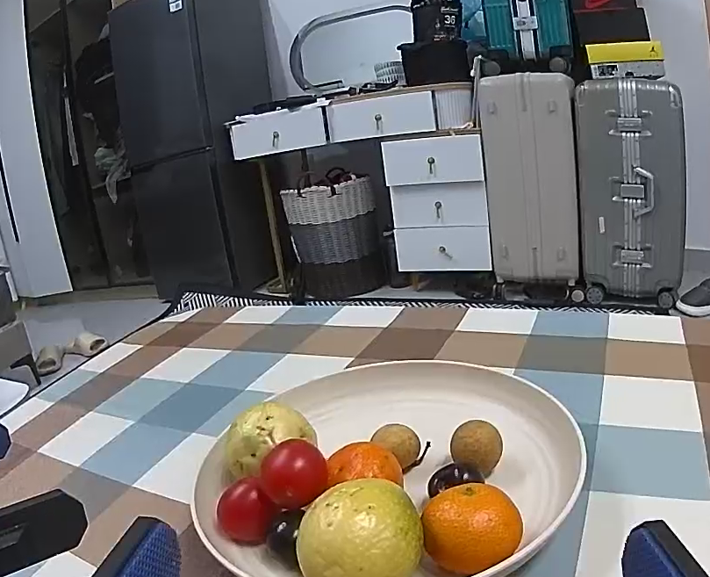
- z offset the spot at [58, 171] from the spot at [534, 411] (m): 2.38
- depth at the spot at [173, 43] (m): 2.00
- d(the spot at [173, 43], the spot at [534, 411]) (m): 2.22
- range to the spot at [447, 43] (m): 1.69
